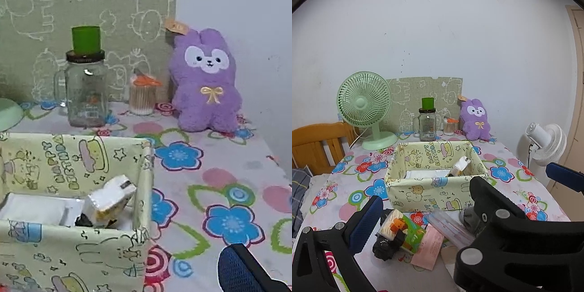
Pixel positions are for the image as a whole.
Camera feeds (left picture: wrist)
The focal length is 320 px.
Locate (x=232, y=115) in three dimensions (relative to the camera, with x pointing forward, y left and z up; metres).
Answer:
(0.604, -0.169, 0.059)

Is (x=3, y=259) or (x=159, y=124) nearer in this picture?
(x=3, y=259)

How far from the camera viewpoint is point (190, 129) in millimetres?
601

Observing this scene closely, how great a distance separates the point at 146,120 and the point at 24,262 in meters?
0.43

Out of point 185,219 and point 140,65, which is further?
point 140,65

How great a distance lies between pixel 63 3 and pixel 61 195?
1.440ft

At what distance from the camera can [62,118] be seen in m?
0.64

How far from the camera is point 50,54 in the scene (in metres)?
0.67

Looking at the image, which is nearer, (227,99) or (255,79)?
(227,99)

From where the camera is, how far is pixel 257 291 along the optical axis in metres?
0.09

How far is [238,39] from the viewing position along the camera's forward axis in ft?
2.22

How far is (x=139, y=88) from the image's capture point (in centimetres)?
63.2

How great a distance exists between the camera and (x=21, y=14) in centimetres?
62.2

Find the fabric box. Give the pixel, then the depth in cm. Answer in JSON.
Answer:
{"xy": [35, 251], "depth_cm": 24.5}

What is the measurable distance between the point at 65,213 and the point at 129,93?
35.2 cm

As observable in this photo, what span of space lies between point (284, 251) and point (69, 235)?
262 millimetres

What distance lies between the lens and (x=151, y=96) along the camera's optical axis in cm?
64.8

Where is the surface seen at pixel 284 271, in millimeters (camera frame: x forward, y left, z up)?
(319, -162, -137)
